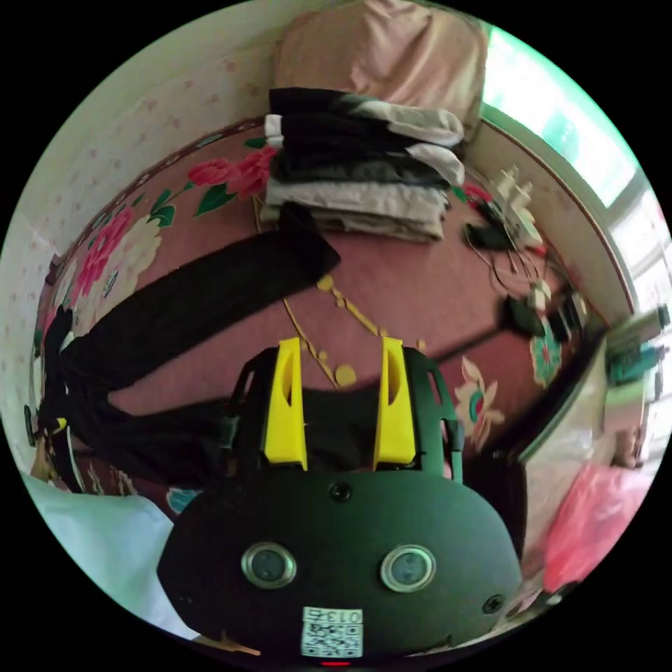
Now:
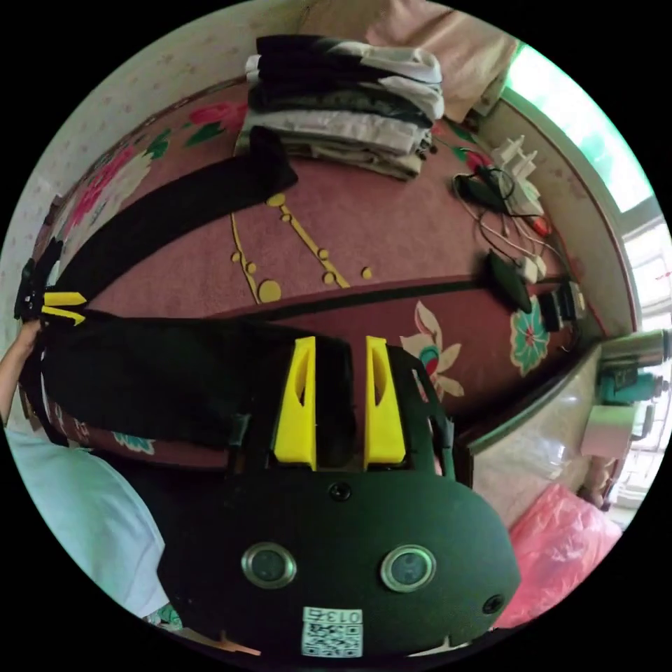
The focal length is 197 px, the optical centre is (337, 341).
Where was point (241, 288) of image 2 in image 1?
[316, 373]
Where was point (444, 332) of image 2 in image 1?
[484, 376]
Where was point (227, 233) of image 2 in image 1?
[285, 320]
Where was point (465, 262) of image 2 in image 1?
[490, 311]
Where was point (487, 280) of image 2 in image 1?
[508, 321]
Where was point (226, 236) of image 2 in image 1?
[286, 324]
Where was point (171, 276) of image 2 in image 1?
[235, 368]
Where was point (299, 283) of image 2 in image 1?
[368, 364]
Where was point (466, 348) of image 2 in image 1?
[501, 383]
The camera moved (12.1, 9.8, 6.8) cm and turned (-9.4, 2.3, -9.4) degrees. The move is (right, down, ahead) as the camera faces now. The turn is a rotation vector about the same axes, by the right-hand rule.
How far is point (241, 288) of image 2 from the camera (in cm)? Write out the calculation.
Same point in image 1: (316, 373)
Lens distortion: too large to triangulate
Depth by eye ≈ 34.6 cm
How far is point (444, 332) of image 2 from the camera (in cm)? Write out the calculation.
Same point in image 1: (484, 376)
Lens distortion: too large to triangulate
Depth by eye ≈ 37.7 cm
